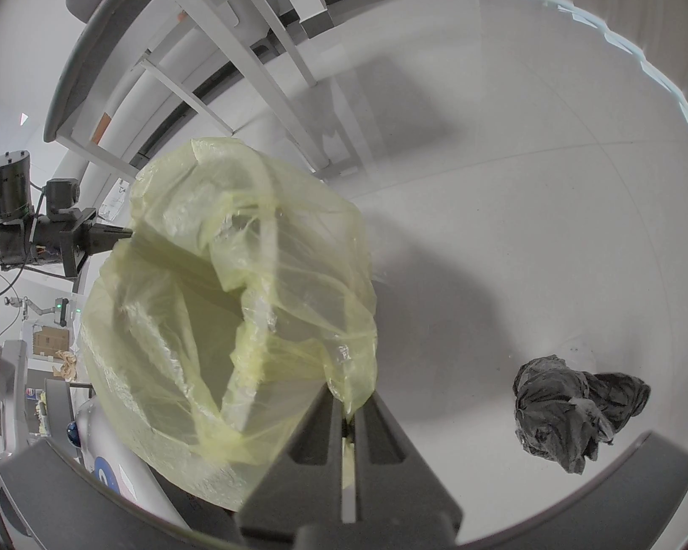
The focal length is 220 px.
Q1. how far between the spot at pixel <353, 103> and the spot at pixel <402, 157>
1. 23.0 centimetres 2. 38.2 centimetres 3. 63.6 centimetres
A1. 1. 23.0 centimetres

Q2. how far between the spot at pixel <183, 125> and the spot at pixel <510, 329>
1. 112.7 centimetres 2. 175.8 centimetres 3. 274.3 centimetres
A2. 2. 175.8 centimetres

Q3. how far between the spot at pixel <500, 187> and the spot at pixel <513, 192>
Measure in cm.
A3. 2.1 centimetres

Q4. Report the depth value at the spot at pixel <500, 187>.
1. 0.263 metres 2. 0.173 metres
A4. 1. 0.263 metres

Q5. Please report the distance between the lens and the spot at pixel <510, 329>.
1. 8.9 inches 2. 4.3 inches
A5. 1. 8.9 inches

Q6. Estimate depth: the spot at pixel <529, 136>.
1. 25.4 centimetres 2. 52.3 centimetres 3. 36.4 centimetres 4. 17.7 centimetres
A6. 1. 25.4 centimetres

